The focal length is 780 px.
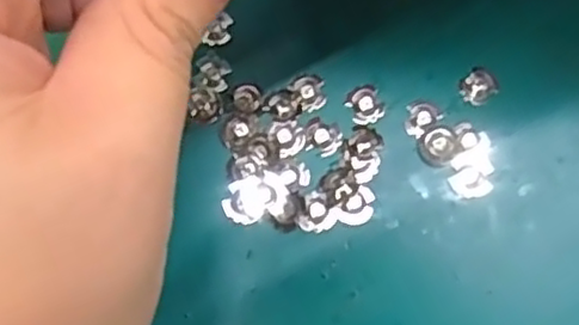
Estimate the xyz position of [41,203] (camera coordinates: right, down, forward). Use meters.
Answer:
(-0.035, 0.006, 0.109)

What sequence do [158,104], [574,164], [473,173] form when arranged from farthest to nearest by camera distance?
[574,164] → [473,173] → [158,104]

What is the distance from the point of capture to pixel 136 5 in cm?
13.2

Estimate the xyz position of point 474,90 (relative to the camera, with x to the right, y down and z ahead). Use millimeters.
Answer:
(50, -19, 209)

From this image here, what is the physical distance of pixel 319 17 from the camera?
215mm

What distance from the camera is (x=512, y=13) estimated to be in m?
0.210

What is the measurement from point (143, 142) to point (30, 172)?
2.1cm

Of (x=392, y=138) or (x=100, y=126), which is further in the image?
(x=392, y=138)

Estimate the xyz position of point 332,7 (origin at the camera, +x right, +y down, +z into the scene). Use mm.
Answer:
(12, -43, 215)

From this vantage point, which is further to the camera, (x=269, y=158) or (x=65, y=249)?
(x=269, y=158)

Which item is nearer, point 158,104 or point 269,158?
point 158,104

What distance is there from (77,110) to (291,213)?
92mm

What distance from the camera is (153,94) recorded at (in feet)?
0.423

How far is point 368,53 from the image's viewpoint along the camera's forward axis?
0.701ft

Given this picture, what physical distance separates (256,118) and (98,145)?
92 millimetres

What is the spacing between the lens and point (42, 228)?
10.8 cm

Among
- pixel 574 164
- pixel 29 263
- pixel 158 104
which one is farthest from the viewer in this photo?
pixel 574 164

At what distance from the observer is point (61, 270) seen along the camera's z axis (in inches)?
4.29

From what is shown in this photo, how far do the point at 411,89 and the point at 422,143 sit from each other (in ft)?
0.052

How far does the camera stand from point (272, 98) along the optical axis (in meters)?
0.209

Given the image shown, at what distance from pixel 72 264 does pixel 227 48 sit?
0.115m

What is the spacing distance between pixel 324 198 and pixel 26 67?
101mm

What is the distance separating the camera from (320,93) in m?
0.210
